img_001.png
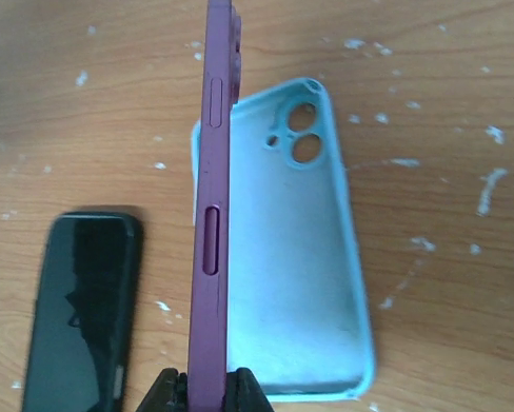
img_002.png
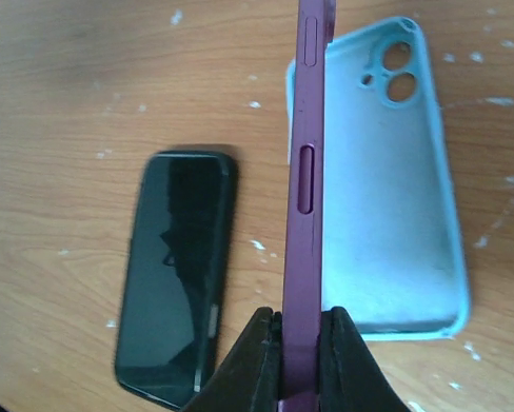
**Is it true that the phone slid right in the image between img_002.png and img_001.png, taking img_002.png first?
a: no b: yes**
a

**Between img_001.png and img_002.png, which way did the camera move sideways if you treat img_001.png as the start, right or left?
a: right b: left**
b

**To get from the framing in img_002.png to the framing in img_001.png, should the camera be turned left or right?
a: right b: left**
a

